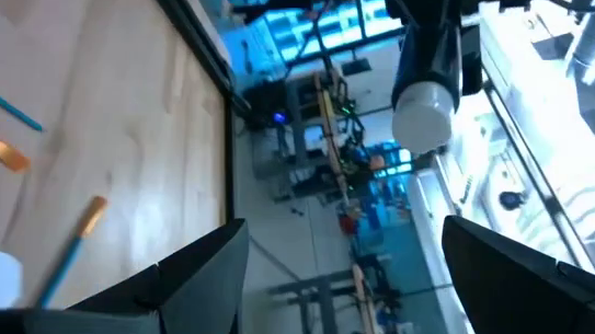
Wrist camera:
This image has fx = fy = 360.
side-to-side offset of the blue tube seen at (35, 127) from fingertips
Give it in mm.
Answer:
left 257
The blue tube seen at (35, 127) — how far ahead of the fingertips along the approach axis, in mm?
Answer:
204
